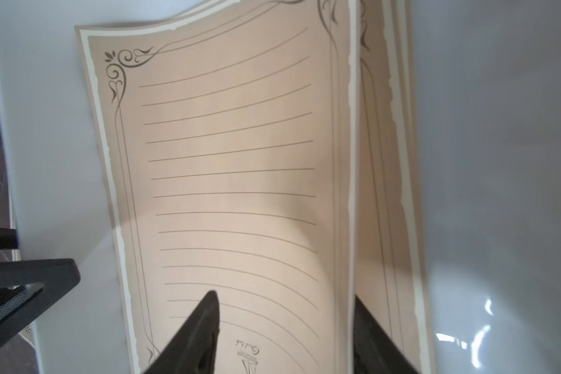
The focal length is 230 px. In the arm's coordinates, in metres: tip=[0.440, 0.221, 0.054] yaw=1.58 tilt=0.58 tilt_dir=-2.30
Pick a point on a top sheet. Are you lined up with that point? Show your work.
Top sheet: at (231, 160)
Where the gripper would land: (308, 263)
Offset right in the image ≈ -0.049 m
Offset up in the image ≈ 0.051 m
Image right, in the arm's axes = (cos(yaw), sin(yaw)) = (cos(1.58), sin(1.58)) = (-0.009, 1.000)
Image up, in the arm's axes = (-sin(yaw), cos(yaw)) = (-1.000, -0.009)
Move = offset right × image right + offset up × image up = -0.049 × (-0.009, 1.000) + 0.051 × (-1.000, -0.009) = (-0.051, -0.049) m
Target = tip + move = (0.440, 0.221) + (-0.051, -0.049) = (0.389, 0.172) m
Length of the move = √((-0.051)² + (-0.049)²) = 0.071 m
Lined up (within 0.02 m)? 0.071 ≥ 0.02, so no
